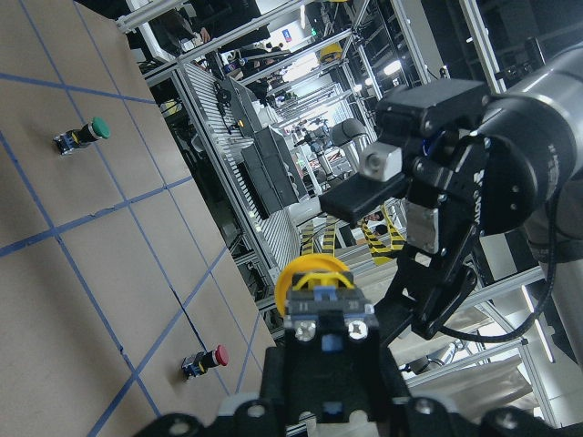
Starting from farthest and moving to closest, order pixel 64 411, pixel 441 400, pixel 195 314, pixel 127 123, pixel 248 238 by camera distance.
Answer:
pixel 248 238 → pixel 127 123 → pixel 195 314 → pixel 64 411 → pixel 441 400

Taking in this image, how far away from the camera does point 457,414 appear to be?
0.116 meters

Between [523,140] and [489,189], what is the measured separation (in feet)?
0.108

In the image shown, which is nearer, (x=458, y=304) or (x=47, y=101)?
(x=458, y=304)

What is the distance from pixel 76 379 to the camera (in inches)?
20.42

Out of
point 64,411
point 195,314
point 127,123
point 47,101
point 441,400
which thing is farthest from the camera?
point 127,123

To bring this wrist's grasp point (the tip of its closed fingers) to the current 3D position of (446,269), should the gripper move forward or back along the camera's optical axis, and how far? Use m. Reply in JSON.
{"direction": "forward", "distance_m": 0.085}

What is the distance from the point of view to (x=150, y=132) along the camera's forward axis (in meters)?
1.114

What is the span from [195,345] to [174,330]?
77 millimetres

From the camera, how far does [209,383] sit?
2.785 feet

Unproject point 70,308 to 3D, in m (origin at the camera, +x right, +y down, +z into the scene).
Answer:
(-0.297, 0.117, 0.561)

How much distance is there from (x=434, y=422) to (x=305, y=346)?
0.043m

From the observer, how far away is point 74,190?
68.1cm

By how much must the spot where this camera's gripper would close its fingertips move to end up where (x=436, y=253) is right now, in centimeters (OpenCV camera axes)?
(6.9, -3.8, 8.2)

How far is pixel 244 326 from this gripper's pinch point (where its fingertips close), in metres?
1.070

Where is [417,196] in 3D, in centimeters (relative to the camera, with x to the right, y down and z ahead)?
(6.6, -1.3, 22.7)

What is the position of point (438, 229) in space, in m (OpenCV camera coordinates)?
(0.080, 0.005, 0.235)

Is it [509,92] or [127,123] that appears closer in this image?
[509,92]

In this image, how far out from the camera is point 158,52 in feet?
5.926

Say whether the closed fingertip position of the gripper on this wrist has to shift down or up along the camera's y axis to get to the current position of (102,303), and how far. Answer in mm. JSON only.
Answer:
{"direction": "down", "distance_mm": 66}

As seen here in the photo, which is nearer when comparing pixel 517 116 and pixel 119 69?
pixel 517 116

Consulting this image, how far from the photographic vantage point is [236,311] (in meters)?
1.171

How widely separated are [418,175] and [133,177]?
2.664 ft

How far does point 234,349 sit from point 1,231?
0.656m

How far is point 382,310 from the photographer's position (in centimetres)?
25.6

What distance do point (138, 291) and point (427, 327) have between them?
0.596 meters

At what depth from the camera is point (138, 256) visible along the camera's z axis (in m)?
0.784
